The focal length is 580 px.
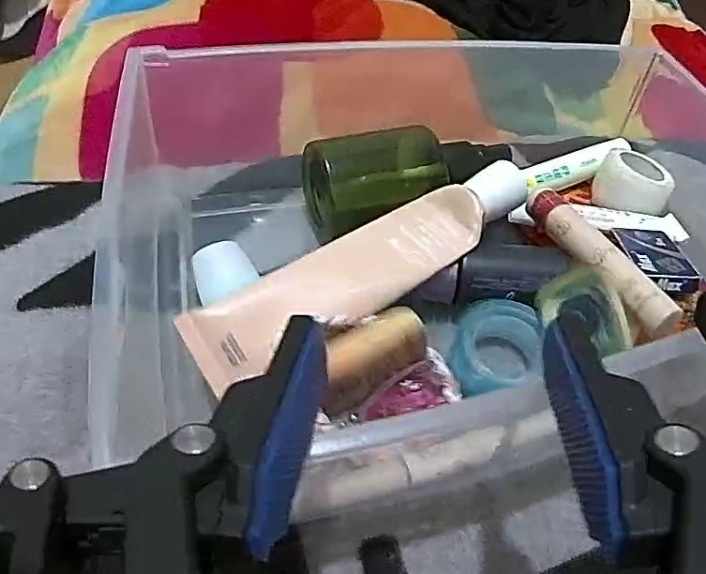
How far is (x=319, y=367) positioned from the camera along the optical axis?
0.377ft

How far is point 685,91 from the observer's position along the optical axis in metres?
0.24

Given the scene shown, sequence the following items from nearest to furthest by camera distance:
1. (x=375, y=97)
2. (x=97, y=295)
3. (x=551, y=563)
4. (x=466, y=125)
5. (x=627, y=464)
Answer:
(x=627, y=464) → (x=97, y=295) → (x=551, y=563) → (x=375, y=97) → (x=466, y=125)

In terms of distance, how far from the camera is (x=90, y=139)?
0.36 meters

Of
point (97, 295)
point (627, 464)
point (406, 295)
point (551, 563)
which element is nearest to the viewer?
point (627, 464)

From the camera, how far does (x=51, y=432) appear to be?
17.8 cm

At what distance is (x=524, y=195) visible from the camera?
0.23 meters

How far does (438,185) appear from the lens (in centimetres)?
23.5

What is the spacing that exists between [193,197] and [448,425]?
0.18m

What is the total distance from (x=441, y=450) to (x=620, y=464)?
7.8 cm

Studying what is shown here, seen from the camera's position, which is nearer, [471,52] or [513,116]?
[471,52]

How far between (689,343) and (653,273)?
73mm

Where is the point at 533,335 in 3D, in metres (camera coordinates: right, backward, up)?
(0.064, -0.201, -0.019)

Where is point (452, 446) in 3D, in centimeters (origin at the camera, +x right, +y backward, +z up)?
(2.5, -14.6, -4.2)

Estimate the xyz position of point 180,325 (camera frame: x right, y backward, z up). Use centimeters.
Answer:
(-5.7, -18.4, -1.4)

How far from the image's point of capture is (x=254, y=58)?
0.21 metres

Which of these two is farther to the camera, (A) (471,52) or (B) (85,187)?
(B) (85,187)

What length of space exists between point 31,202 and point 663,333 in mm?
279

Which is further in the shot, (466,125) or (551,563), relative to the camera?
(466,125)

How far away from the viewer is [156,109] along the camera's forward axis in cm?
21.6

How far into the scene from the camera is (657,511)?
65 mm

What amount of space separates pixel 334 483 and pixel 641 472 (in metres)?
0.09
